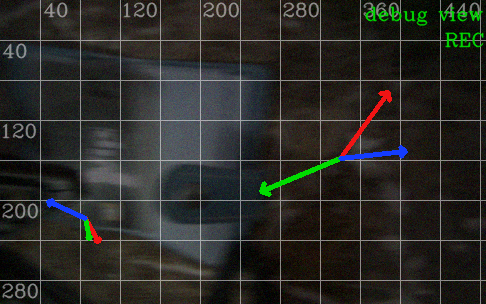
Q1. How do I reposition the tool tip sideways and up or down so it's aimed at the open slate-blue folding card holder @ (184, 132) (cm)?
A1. left 3 cm, up 6 cm

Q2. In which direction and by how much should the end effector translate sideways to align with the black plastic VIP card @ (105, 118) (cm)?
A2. left 7 cm

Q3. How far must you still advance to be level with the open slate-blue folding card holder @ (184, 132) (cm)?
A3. about 2 cm

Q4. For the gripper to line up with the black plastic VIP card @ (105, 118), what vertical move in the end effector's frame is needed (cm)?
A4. up 6 cm

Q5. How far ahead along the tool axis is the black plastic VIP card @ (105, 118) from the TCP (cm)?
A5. about 3 cm

